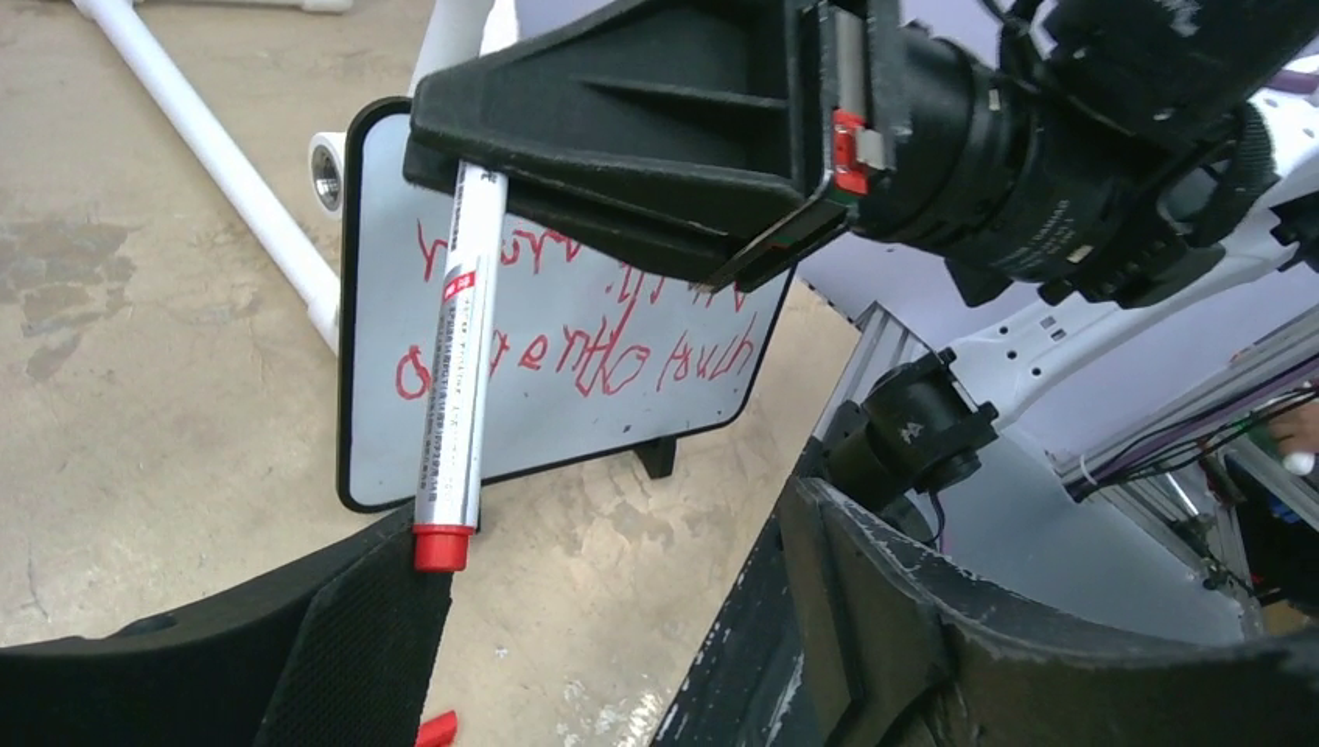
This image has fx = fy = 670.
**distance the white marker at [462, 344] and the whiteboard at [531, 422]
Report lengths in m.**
Approximately 0.27 metres.

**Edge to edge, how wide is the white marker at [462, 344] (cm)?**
Approximately 1 centimetre.

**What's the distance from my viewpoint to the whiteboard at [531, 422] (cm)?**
Approximately 39 centimetres.

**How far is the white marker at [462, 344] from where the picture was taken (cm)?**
Approximately 12 centimetres.

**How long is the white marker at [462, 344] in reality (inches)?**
Approximately 3 inches.

